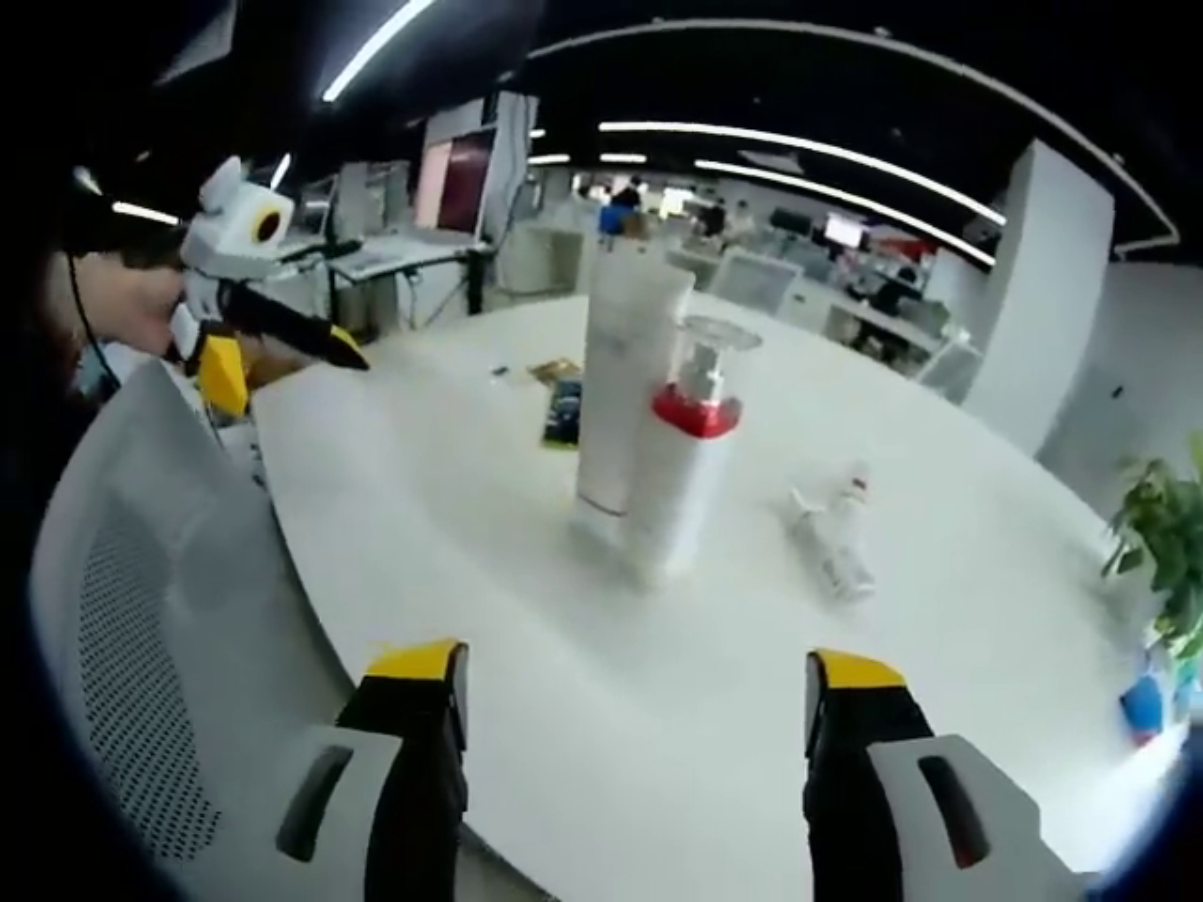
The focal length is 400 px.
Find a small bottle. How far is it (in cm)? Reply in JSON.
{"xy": [690, 421], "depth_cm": 18.3}
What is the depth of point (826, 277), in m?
3.312
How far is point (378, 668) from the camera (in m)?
0.078
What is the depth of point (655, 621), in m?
0.234
